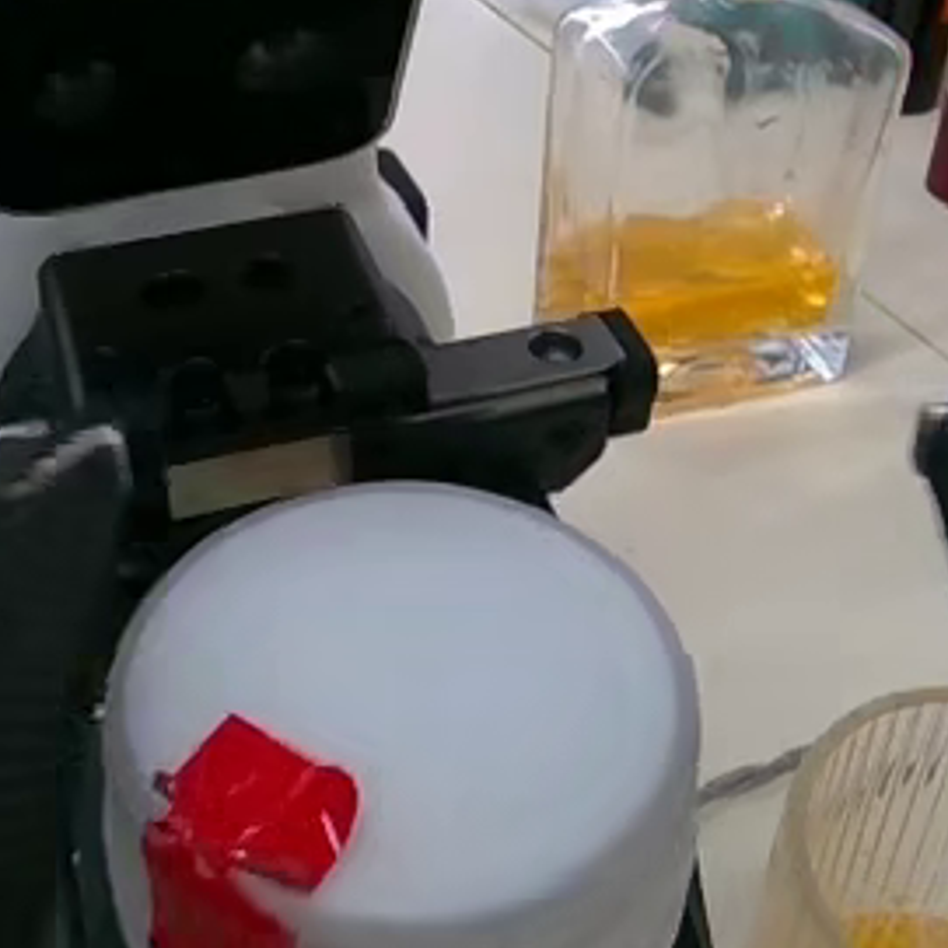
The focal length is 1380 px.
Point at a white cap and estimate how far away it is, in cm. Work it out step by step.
Position in the image: (435, 638)
Edges: (107, 795), (695, 817)
Size in pixels = sqrt((695 - 107)**2 + (817 - 795)**2) = 588 px
Actual size ~ 3.8 cm
Depth = focal length * actual size / size in pixels = 1380 * 3.8 / 588 = 8.9 cm
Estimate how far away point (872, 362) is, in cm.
46.3
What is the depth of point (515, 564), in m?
0.100
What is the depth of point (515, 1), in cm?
71.9
